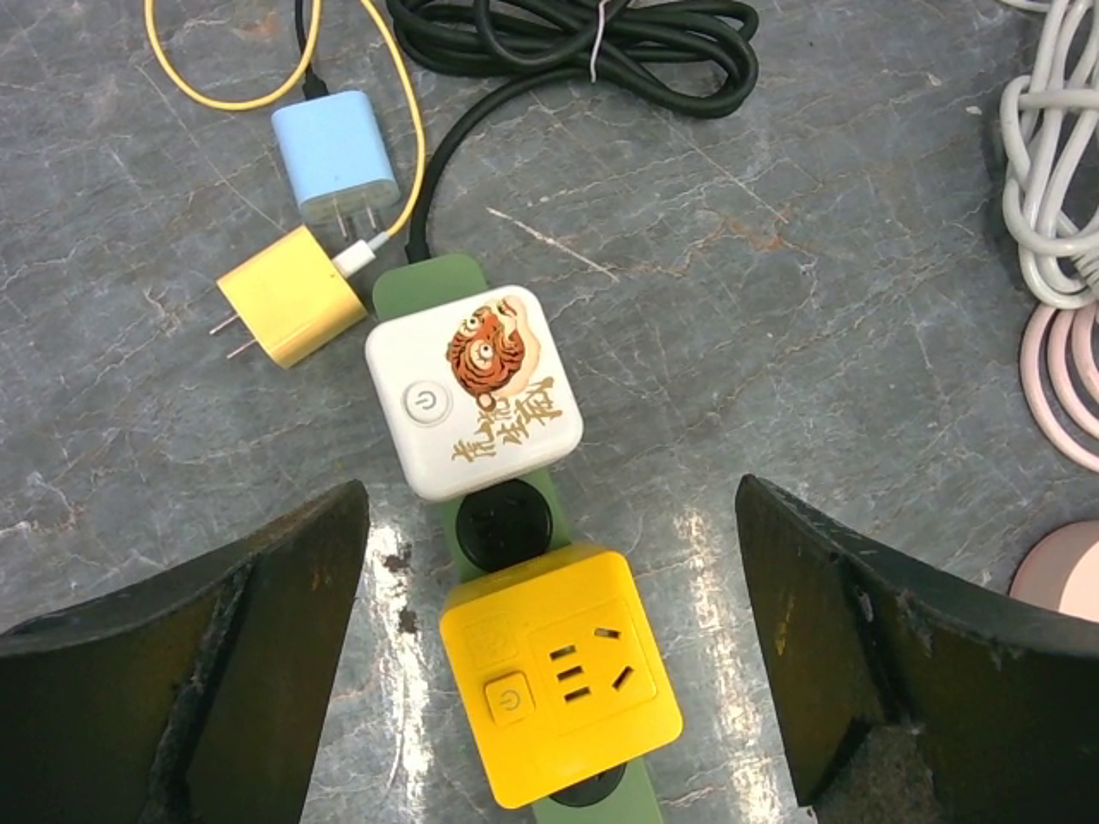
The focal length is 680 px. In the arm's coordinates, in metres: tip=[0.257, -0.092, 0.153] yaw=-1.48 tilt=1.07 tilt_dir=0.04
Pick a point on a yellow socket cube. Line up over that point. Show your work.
Yellow socket cube: pixel (558, 696)
Where the gripper would land: (528, 518)
Gap right in the image: about 0.006 m
Gap up in the image: about -0.053 m
Image right, in the arm's axes = (cos(yaw), sin(yaw)) = (cos(-1.48), sin(-1.48)) = (0.091, -0.996)
Image up, in the arm's axes = (-sin(yaw), cos(yaw)) = (0.996, 0.091)
Move = gap right * image right + gap up * image up = 0.006 * (0.091, -0.996) + (-0.053) * (0.996, 0.091) = (-0.052, -0.011) m
New position = tip + move = (0.257, -0.092) + (-0.052, -0.011) = (0.205, -0.103) m
Distance to move = sqrt((-0.052)^2 + (-0.011)^2) = 0.053 m
Lined up before the move (within 0.02 m)? 0.053 >= 0.02, so no
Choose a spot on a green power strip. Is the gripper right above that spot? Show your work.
Green power strip: pixel (516, 522)
Where the gripper would land: (528, 518)
Gap right in the image: about -0.005 m
Gap up in the image: about -0.002 m
Image right, in the arm's axes = (cos(yaw), sin(yaw)) = (cos(-1.48), sin(-1.48)) = (0.091, -0.996)
Image up, in the arm's axes = (-sin(yaw), cos(yaw)) = (0.996, 0.091)
Move = gap right * image right + gap up * image up = -0.005 * (0.091, -0.996) + (-0.002) * (0.996, 0.091) = (-0.002, 0.005) m
New position = tip + move = (0.257, -0.092) + (-0.002, 0.005) = (0.255, -0.087) m
Distance to move = sqrt((-0.002)^2 + 0.005^2) = 0.005 m
Lined up (within 0.02 m)? 0.005 < 0.02, so yes
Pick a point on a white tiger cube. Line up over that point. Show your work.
White tiger cube: pixel (473, 412)
Where the gripper would land: (528, 518)
Gap right in the image: about -0.019 m
Gap up in the image: about 0.029 m
Image right, in the arm's axes = (cos(yaw), sin(yaw)) = (cos(-1.48), sin(-1.48)) = (0.091, -0.996)
Image up, in the arm's axes = (-sin(yaw), cos(yaw)) = (0.996, 0.091)
Move = gap right * image right + gap up * image up = -0.019 * (0.091, -0.996) + 0.029 * (0.996, 0.091) = (0.027, 0.022) m
New position = tip + move = (0.257, -0.092) + (0.027, 0.022) = (0.284, -0.070) m
Distance to move = sqrt(0.027^2 + 0.022^2) = 0.035 m
Lined up before the move (within 0.02 m)? 0.035 >= 0.02, so no
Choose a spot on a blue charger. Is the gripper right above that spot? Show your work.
Blue charger: pixel (335, 155)
Where the gripper would land: (528, 518)
Gap right in the image: about -0.080 m
Gap up in the image: about 0.148 m
Image right, in the arm's axes = (cos(yaw), sin(yaw)) = (cos(-1.48), sin(-1.48)) = (0.091, -0.996)
Image up, in the arm's axes = (-sin(yaw), cos(yaw)) = (0.996, 0.091)
Move = gap right * image right + gap up * image up = -0.080 * (0.091, -0.996) + 0.148 * (0.996, 0.091) = (0.140, 0.093) m
New position = tip + move = (0.257, -0.092) + (0.140, 0.093) = (0.397, 0.001) m
Distance to move = sqrt(0.140^2 + 0.093^2) = 0.168 m
Lined up (within 0.02 m)? 0.168 >= 0.02, so no
